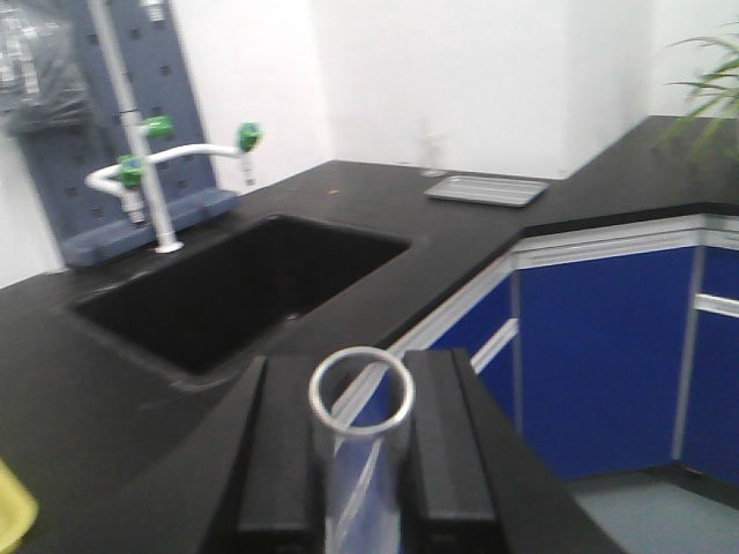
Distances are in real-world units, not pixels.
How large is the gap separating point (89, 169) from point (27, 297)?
0.933 feet

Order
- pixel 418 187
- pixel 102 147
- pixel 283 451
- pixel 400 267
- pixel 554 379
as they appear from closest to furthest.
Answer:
pixel 283 451
pixel 400 267
pixel 102 147
pixel 554 379
pixel 418 187

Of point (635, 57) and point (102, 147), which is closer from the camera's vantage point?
point (102, 147)

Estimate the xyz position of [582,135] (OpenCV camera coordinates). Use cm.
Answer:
(53.3, -27.7, 136.0)

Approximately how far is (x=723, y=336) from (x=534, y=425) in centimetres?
44.2

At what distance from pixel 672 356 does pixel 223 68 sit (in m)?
1.24

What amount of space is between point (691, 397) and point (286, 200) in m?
1.05

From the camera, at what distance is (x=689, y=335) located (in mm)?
1262

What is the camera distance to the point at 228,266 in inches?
48.80

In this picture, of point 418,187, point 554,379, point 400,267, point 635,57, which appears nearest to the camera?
point 400,267

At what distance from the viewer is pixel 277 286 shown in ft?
4.47

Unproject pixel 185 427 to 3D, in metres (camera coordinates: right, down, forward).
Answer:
(-0.199, 0.203, 0.664)

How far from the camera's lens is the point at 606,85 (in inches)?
56.97

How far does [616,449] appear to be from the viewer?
137.8 cm

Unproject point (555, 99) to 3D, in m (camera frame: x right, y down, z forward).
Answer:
(0.435, -0.335, 1.258)

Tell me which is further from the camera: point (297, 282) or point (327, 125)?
point (327, 125)

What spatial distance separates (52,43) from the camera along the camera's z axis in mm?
1048

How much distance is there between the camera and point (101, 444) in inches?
25.88

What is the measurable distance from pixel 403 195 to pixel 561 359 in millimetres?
512

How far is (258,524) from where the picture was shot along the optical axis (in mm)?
78

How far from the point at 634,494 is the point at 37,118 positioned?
157.3 cm

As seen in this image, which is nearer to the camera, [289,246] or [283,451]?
[283,451]

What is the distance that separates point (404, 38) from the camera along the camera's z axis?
1.44 m
